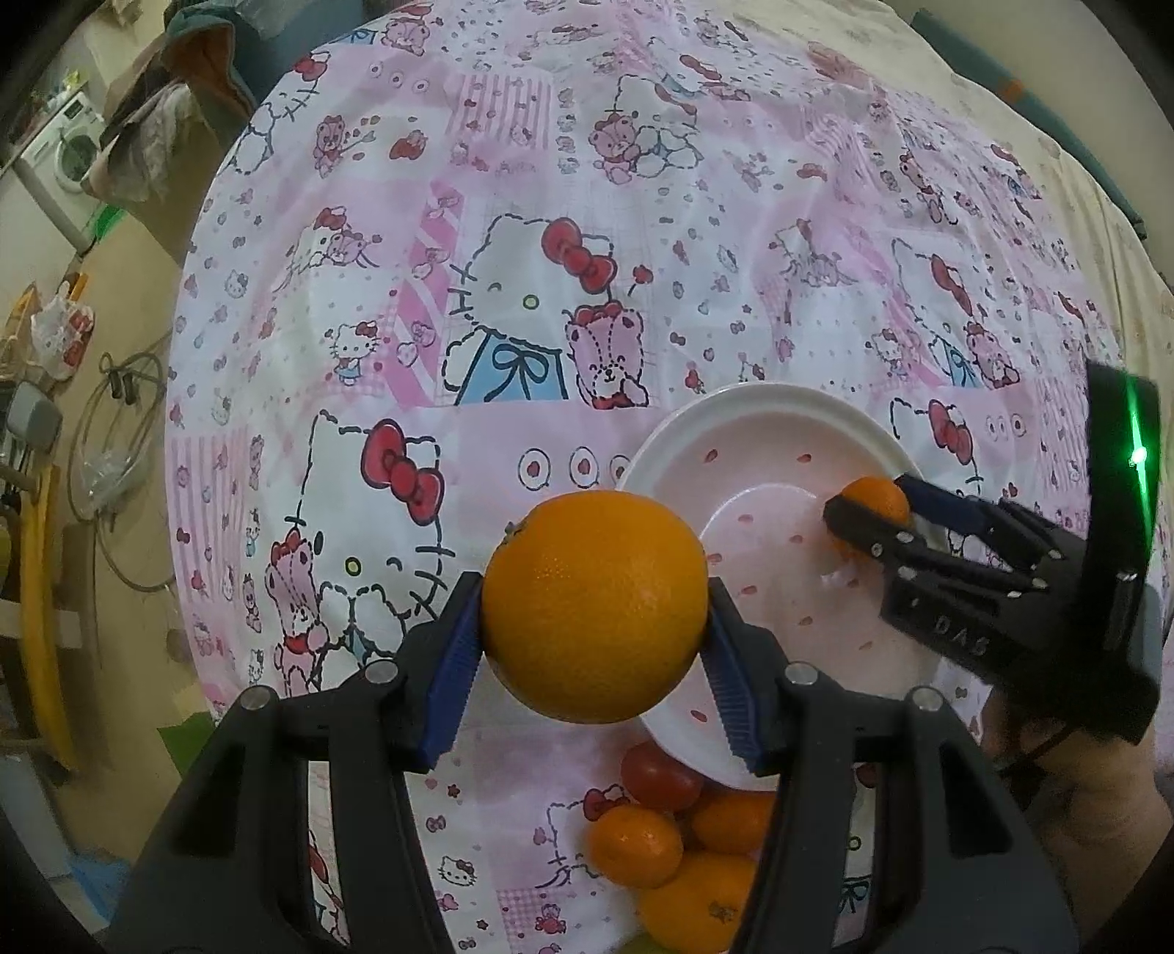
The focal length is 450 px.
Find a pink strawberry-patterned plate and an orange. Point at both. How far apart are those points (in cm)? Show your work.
Pink strawberry-patterned plate: at (748, 461), depth ≈ 22.2 cm
Orange: at (596, 591), depth ≈ 9.3 cm
Offset in the image plane ≈ 8.5 cm
Depth offset = 22.2 - 9.3 = 12.9 cm
Straight-line distance = sqrt(offset in the image plane^2 + depth offset^2) = sqrt(8.5^2 + 12.9^2) = 15.4 cm
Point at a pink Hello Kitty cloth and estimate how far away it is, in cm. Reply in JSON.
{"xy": [491, 236], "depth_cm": 24.0}
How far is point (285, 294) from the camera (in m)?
0.20
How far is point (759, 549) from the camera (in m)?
0.21
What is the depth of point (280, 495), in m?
0.18
